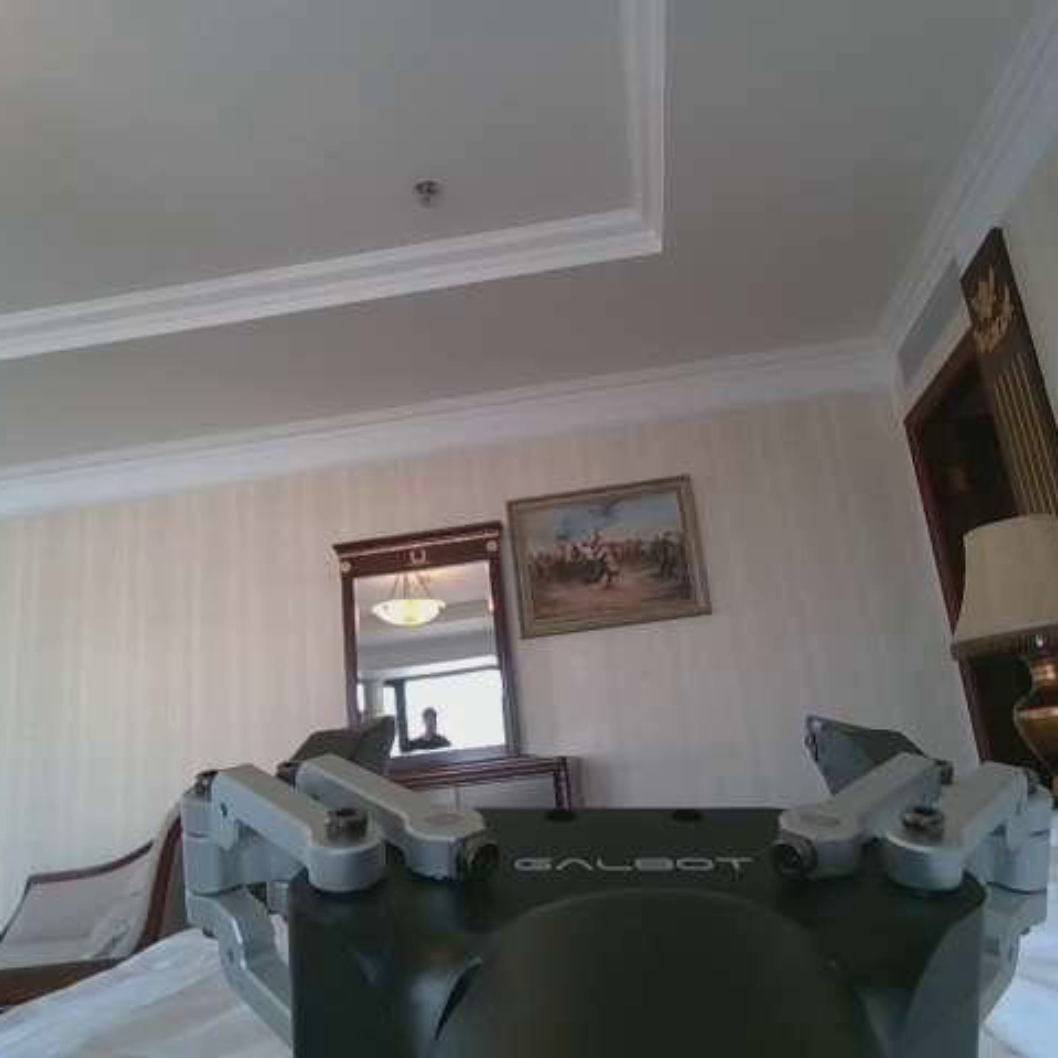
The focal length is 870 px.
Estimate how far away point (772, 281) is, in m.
3.21
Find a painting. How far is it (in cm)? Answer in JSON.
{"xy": [607, 556], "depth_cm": 365.7}
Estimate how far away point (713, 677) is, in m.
3.49
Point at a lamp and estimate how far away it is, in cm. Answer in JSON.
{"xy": [1028, 594], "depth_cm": 209.4}
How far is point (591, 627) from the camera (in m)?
3.59
